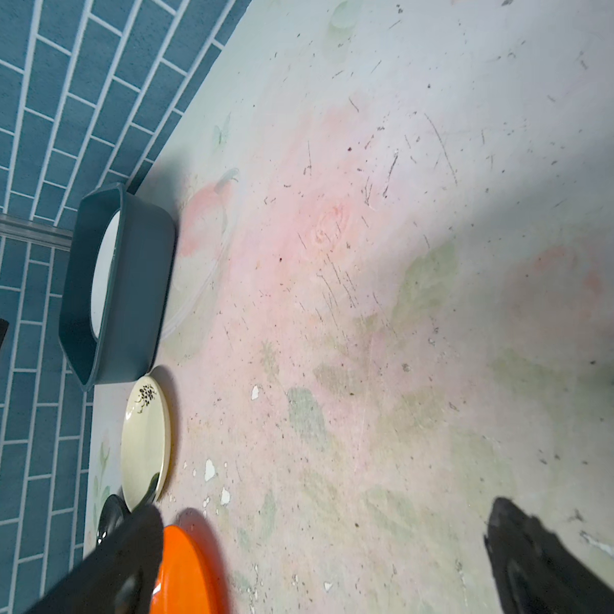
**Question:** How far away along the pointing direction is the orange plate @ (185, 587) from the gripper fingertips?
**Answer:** 12.5 cm

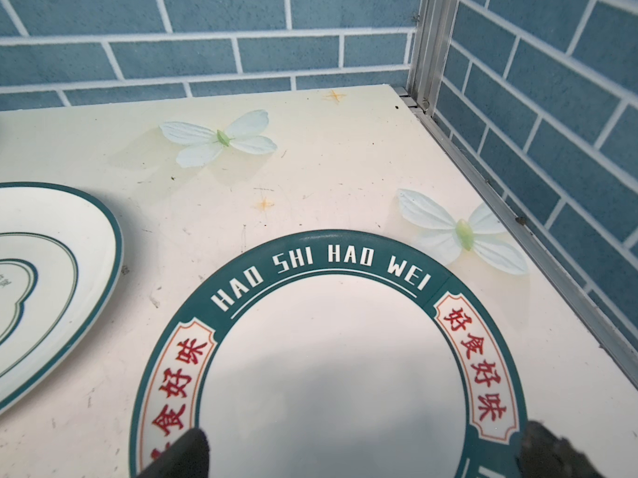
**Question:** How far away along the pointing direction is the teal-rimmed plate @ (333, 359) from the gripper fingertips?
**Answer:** 7.6 cm

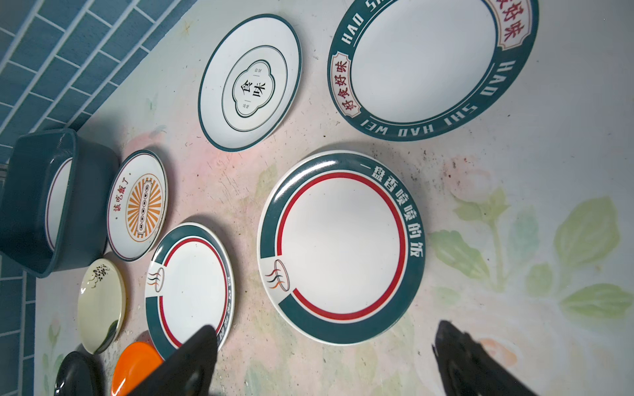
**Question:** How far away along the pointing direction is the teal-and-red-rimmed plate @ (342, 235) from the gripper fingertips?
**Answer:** 14.4 cm

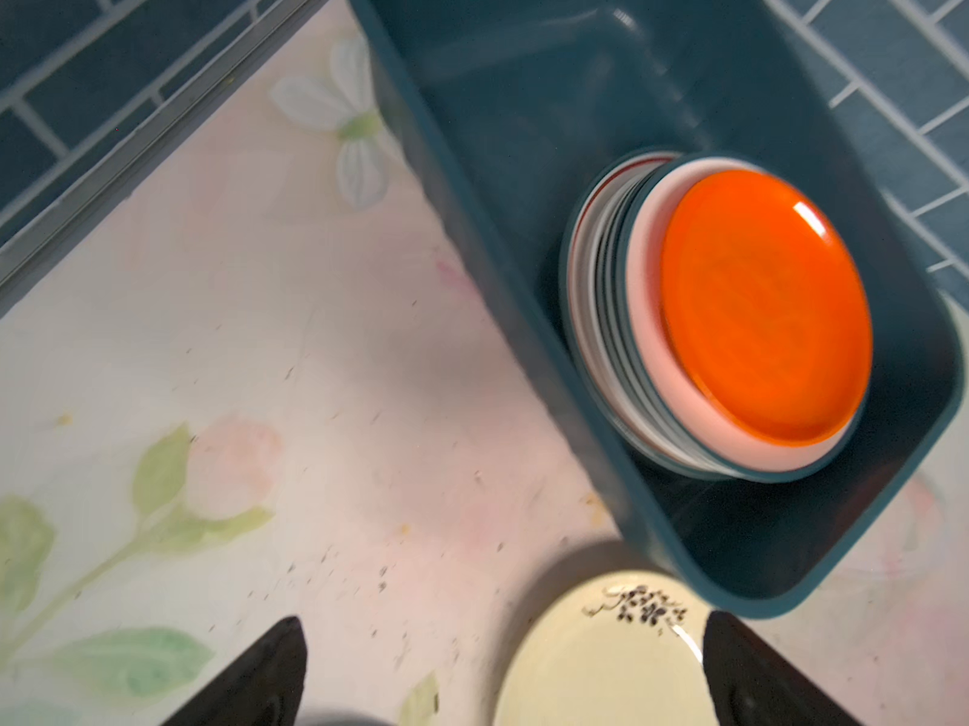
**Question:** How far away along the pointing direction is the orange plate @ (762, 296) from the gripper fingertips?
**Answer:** 17.7 cm

